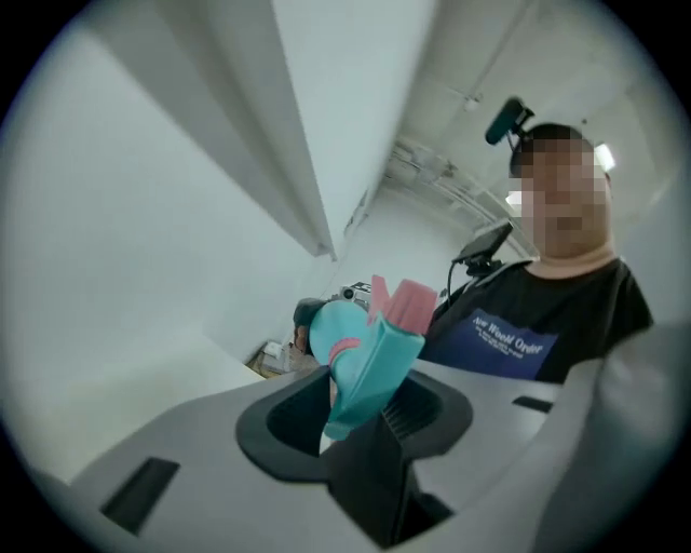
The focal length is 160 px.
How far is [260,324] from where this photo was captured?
1.087 m

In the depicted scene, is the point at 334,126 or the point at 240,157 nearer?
the point at 240,157

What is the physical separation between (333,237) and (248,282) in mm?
709

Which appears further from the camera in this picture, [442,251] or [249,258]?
[442,251]

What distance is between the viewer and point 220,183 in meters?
0.327

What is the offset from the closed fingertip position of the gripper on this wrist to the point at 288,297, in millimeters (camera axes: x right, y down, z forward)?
(-570, 167, 1369)

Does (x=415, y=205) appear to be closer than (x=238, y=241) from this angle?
No

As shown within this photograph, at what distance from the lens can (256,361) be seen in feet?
3.509

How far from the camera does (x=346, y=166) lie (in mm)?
676

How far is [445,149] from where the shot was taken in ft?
5.204

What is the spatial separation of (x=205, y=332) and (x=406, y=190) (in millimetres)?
3035

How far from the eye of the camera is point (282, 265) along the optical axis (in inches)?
39.54

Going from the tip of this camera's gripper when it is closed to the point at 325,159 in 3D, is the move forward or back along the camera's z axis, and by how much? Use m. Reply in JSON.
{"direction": "forward", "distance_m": 0.352}

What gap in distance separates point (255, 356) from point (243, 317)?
615 mm

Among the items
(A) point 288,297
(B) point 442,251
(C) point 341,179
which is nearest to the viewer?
(C) point 341,179

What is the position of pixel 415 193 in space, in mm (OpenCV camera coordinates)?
(1149, -1388, 2528)

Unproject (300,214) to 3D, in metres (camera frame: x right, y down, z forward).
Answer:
(-0.276, -0.348, 0.894)

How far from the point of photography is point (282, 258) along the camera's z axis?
95.8 cm

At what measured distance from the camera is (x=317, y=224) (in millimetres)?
1025

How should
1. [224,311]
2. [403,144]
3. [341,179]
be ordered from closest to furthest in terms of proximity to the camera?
[224,311] → [341,179] → [403,144]

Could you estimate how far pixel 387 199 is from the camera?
8.315 feet

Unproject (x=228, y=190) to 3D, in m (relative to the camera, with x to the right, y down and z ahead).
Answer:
(-0.334, -0.233, 0.364)

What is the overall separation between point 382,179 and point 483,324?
2.853 meters

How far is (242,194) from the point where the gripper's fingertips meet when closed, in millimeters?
549

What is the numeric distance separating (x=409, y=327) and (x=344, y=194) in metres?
0.991

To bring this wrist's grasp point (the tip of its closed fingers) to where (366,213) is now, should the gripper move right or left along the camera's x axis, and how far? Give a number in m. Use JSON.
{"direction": "right", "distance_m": 0.282}

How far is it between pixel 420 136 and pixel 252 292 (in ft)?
7.519
